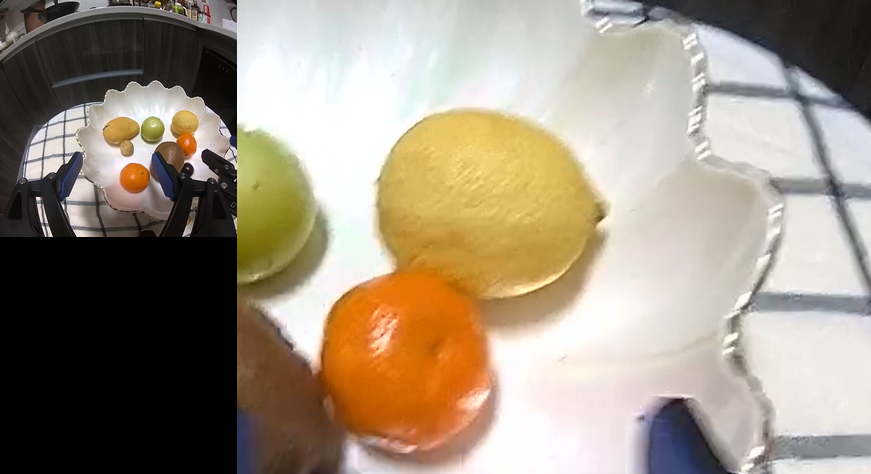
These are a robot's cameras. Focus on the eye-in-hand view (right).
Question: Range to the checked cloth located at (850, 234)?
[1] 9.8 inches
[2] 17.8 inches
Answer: [1]

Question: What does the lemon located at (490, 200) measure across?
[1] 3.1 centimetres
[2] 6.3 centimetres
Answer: [2]

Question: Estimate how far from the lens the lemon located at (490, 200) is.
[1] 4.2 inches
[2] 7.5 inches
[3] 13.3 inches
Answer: [2]

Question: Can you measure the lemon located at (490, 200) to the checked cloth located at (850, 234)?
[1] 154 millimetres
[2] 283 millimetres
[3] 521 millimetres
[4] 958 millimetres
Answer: [1]

